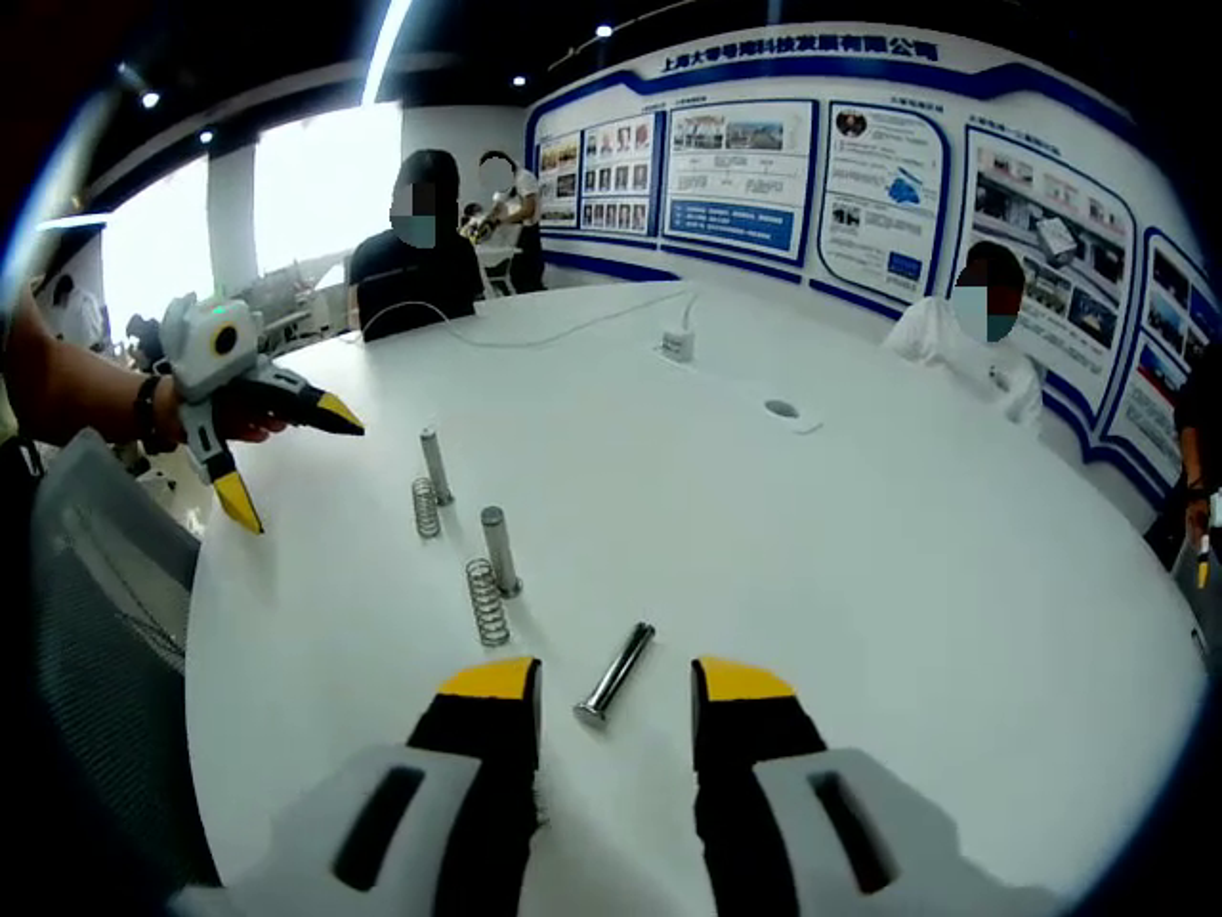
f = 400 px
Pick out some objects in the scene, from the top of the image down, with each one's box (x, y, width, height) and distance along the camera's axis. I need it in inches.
- white power adapter: [661, 296, 34, 67]; 19.8 in
- metal pin: [420, 426, 34, 80]; 9.5 in
- metal spring: [412, 478, 29, 61]; 10.5 in
- metal pin: [481, 506, 42, 92]; 7.2 in
- metal spring: [466, 558, 44, 90]; 7.7 in
- metal pin: [575, 623, 80, 103]; 6.2 in

